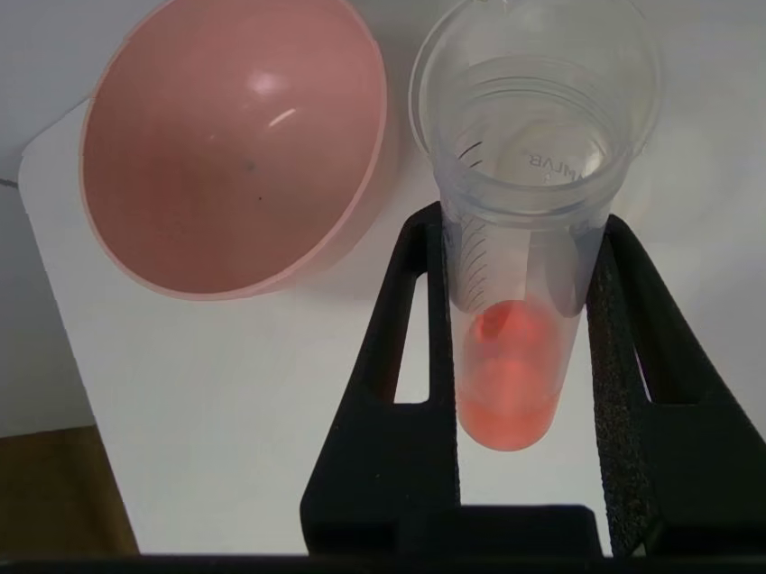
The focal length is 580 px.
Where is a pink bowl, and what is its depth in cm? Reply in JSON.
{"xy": [238, 151], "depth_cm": 31.7}
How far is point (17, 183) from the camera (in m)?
0.395
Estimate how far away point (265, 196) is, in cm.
31.5
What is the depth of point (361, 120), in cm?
30.5
